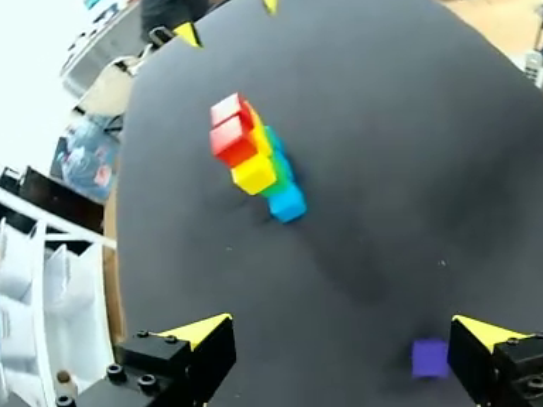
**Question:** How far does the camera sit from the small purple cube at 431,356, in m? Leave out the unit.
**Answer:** 0.191

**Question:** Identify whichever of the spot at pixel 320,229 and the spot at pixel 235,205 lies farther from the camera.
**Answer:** spot at pixel 235,205

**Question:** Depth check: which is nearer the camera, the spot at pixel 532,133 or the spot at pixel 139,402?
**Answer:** spot at pixel 139,402

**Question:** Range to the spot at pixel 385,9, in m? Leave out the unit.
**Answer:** 0.407

